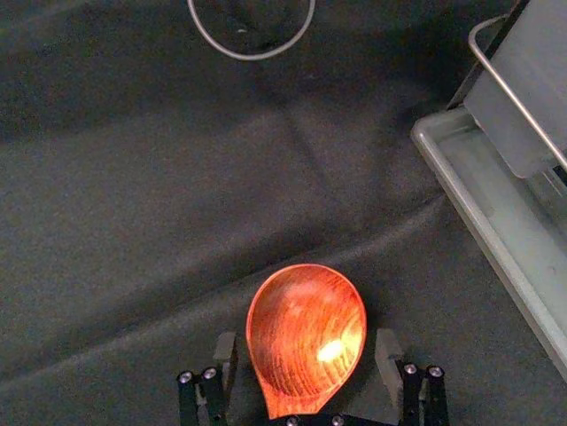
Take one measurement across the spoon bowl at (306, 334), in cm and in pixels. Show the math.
Physical size ≈ 6.3 cm
Edge pixels: (247, 347), (366, 330)
Size in the image = √((366 − 247)² + (347 − 330)²) = 120 px
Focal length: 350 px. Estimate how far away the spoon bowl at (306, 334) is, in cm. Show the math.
Distance = focal length × physical size ÷ size in the image = 350 × 6.3 ÷ 120 = 18.4 cm
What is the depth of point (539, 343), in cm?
19.7
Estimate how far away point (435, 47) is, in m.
0.284
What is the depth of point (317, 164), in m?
0.245
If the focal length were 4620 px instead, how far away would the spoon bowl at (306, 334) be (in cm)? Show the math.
Distance = focal length × physical size ÷ size in the image = 4620 × 6.3 ÷ 120 = 242.6 cm
